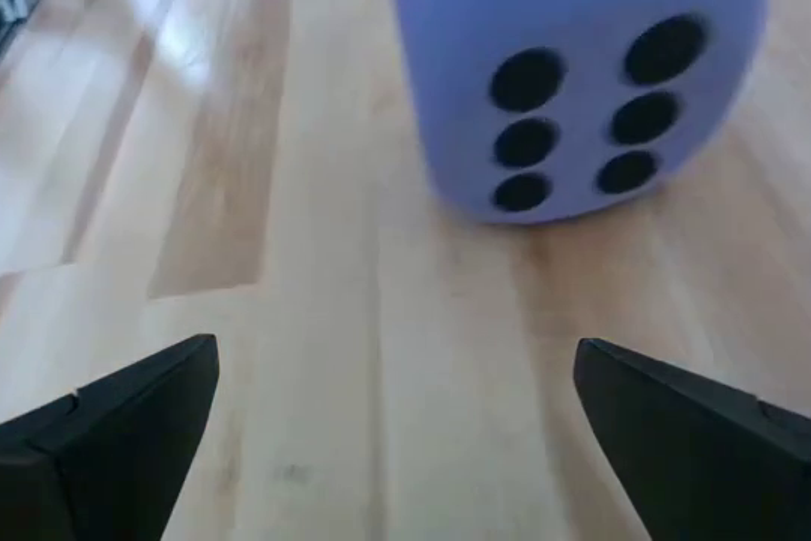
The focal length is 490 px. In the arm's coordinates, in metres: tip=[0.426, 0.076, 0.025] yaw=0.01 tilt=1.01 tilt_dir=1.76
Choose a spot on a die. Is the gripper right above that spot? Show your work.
Die: pixel (574, 90)
Spot straight below the gripper: (425, 411)
Error right in the picture ~ 0.047 m
Error up in the picture ~ 0.050 m
Picture right, in the arm's axes = (cos(yaw), sin(yaw)) = (cos(0.01), sin(0.01)) = (1.000, 0.010)
Picture up, in the arm's axes = (-sin(yaw), cos(yaw)) = (-0.010, 1.000)
Move = error right * picture right + error up * picture up = 0.047 * (1.000, 0.010) + 0.050 * (-0.010, 1.000) = (0.046, 0.050) m
Goal = tip + move = (0.426, 0.076) + (0.046, 0.050) = (0.472, 0.126) m
Distance to move = sqrt(0.046**2 + 0.050**2) = 0.068 m
Lined up (within 0.02 m)? 0.068 >= 0.02, so no
